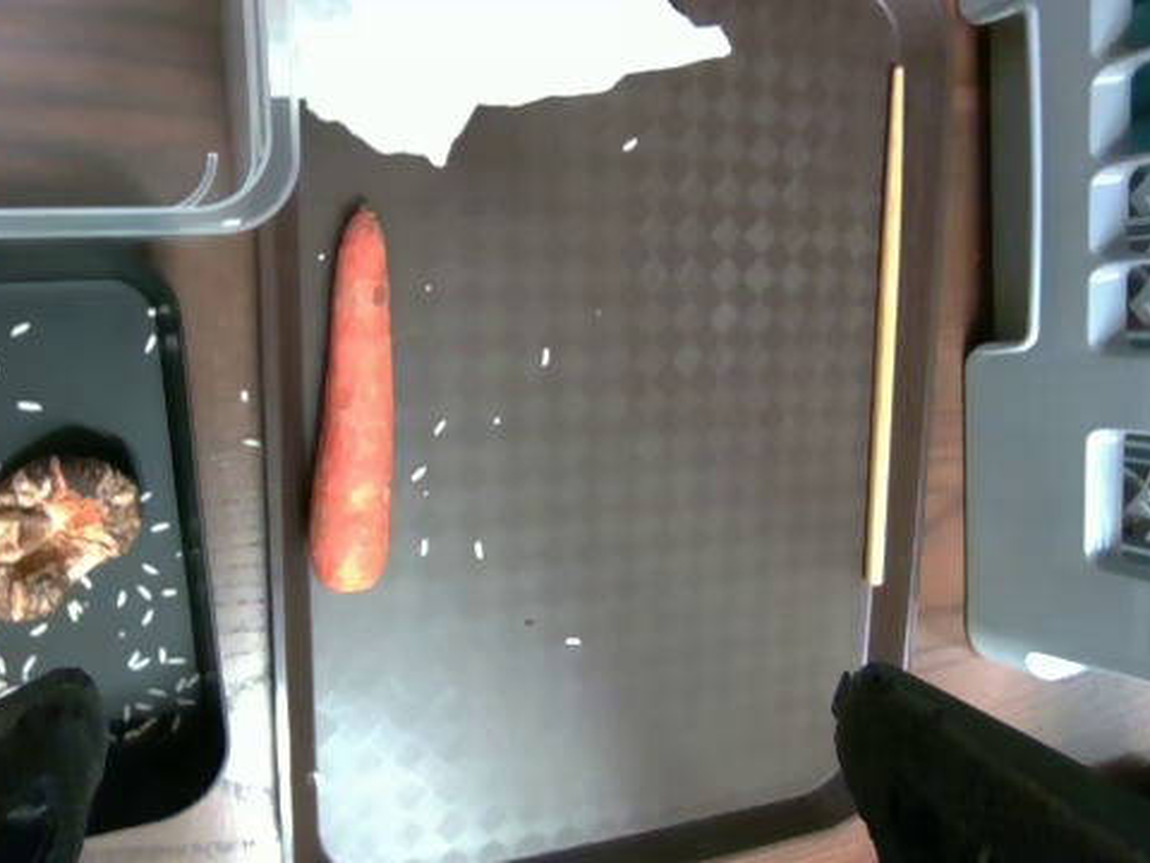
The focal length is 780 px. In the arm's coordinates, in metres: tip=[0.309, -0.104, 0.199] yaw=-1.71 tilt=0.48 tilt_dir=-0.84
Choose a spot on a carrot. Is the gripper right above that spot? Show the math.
Carrot: at (348, 526)
Where the gripper would land: (297, 471)
Gap right in the picture: about 0.016 m
Gap up in the picture: about -0.017 m
Picture right, in the arm's axes = (cos(yaw), sin(yaw)) = (cos(-1.71), sin(-1.71)) = (-0.139, -0.990)
Picture up, in the arm's axes = (-sin(yaw), cos(yaw)) = (0.990, -0.139)
Move = gap right * picture right + gap up * picture up = 0.016 * (-0.139, -0.990) + (-0.017) * (0.990, -0.139) = (-0.019, -0.013) m
New position = tip + move = (0.309, -0.104) + (-0.019, -0.013) = (0.290, -0.117) m
Length of the move = sqrt((-0.019)^2 + (-0.013)^2) = 0.023 m
Lined up (within 0.02 m)? 0.023 >= 0.02, so no
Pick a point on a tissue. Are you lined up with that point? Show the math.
Tissue: at (406, 61)
Where the gripper would land: (297, 471)
Gap right in the picture: about 0.033 m
Gap up in the picture: about 0.141 m
Picture right, in the arm's axes = (cos(yaw), sin(yaw)) = (cos(-1.71), sin(-1.71)) = (-0.139, -0.990)
Picture up, in the arm's axes = (-sin(yaw), cos(yaw)) = (0.990, -0.139)
Move = gap right * picture right + gap up * picture up = 0.033 * (-0.139, -0.990) + 0.141 * (0.990, -0.139) = (0.135, -0.052) m
New position = tip + move = (0.309, -0.104) + (0.135, -0.052) = (0.444, -0.156) m
Length of the move = sqrt(0.135^2 + (-0.052)^2) = 0.145 m
Lined up (within 0.02 m)? 0.145 >= 0.02, so no
